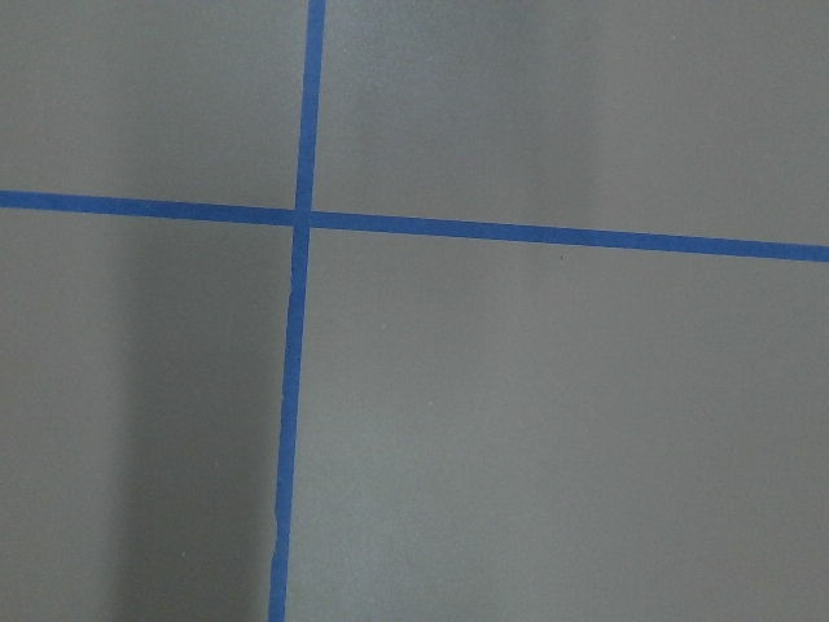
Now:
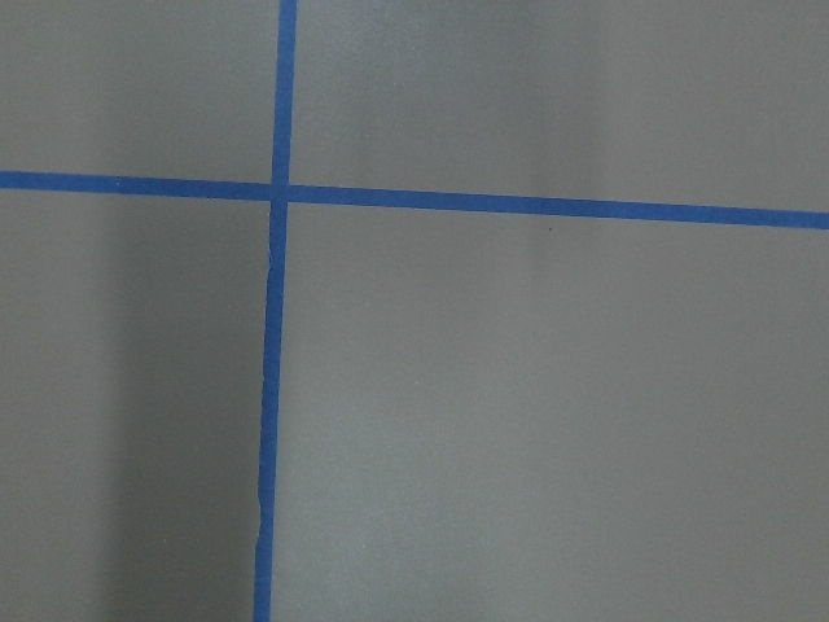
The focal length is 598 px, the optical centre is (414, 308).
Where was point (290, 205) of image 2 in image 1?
[312, 230]
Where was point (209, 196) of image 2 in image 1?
[234, 220]
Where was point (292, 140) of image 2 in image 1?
[315, 169]
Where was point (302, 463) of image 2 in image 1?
[318, 480]
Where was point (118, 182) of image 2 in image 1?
[147, 205]
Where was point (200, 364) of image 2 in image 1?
[221, 383]
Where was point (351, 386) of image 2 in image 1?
[367, 406]
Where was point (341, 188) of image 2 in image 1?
[361, 215]
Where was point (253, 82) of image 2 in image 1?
[279, 112]
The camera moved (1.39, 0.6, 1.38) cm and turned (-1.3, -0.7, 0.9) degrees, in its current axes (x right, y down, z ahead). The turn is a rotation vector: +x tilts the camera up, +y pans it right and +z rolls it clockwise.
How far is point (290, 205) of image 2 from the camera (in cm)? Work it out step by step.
Same point in image 1: (312, 230)
Lens distortion: small
Without the rotation = (312, 230) rotated by (1.3, 0.7, -0.9) degrees = (318, 218)
Disparity in x = 318 − 290 = 28 px
Pixels from centre = 318 − 414 = -96 px
Depth = (focal length × move right − pixels from centre × move ahead) ÷ disparity = (598 × 1.39 − (-96) × 1.38) ÷ 28 = (831.22 − (-132.48)) ÷ 28 = 963.7 ÷ 28 = 34.4 cm
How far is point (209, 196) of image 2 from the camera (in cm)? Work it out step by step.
Same point in image 1: (234, 220)
Lens distortion: small
Without the rotation = (234, 220) rotated by (1.3, 0.7, -0.9) degrees = (240, 209)
Disparity in x = 240 − 209 = 31 px
Pixels from centre = 240 − 414 = -174 px
Depth = (focal length × move right − pixels from centre × move ahead) ÷ disparity = (598 × 1.39 − (-174) × 1.38) ÷ 31 = (831.22 − (-240.12)) ÷ 31 = 1071.34 ÷ 31 = 34.6 cm
